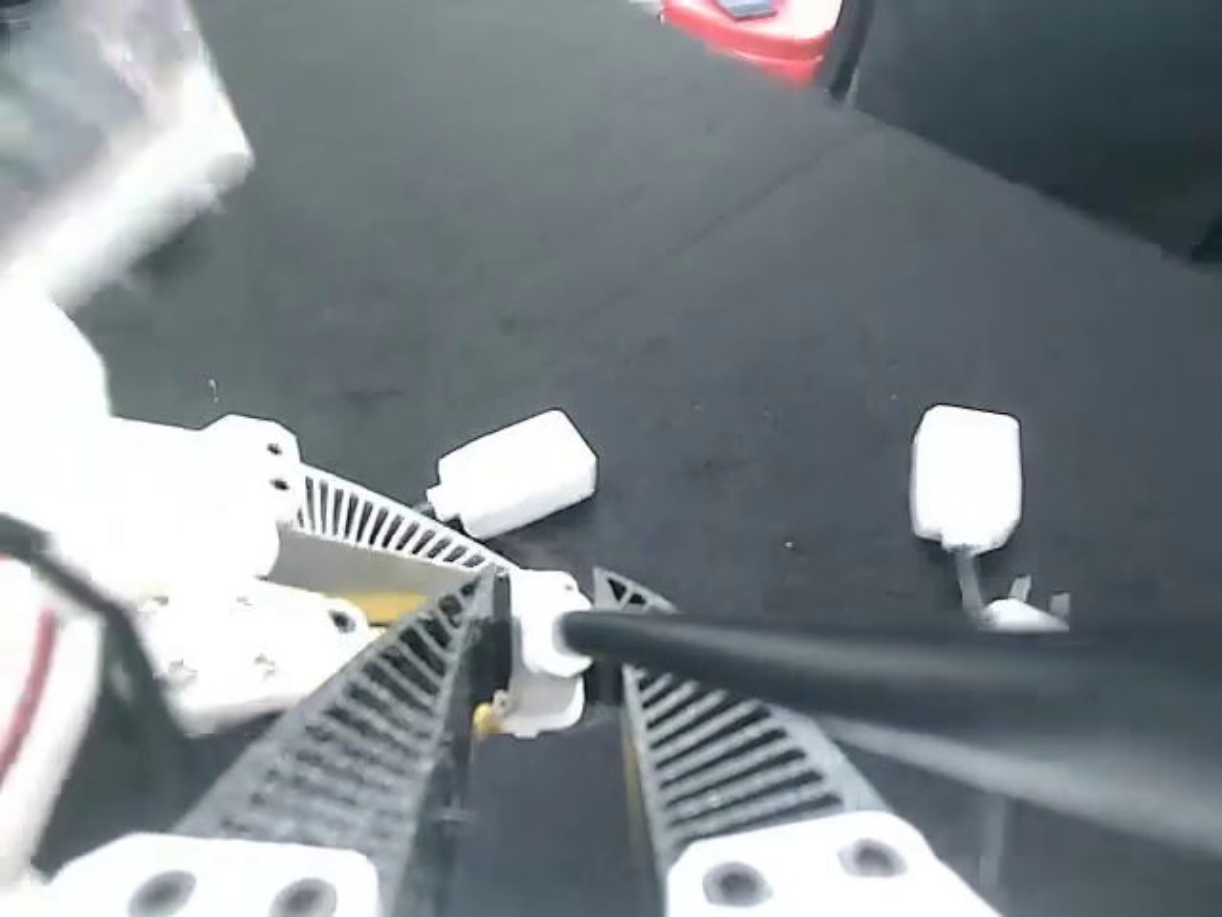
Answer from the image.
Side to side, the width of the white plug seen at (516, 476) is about 1.3 in.
